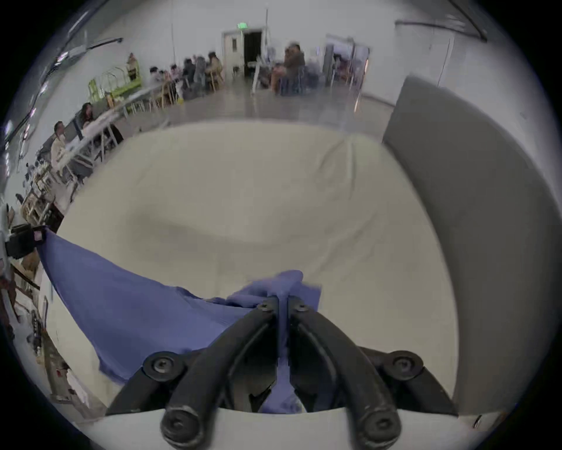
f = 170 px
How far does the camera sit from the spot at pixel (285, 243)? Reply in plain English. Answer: 431 millimeters from the camera.
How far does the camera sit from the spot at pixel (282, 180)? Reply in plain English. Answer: 563 millimeters from the camera.
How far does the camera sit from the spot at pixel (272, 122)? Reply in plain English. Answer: 864 millimeters from the camera.
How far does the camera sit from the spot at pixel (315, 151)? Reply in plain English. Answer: 692 millimeters from the camera.
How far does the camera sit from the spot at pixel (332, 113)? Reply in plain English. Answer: 2606 millimeters from the camera.
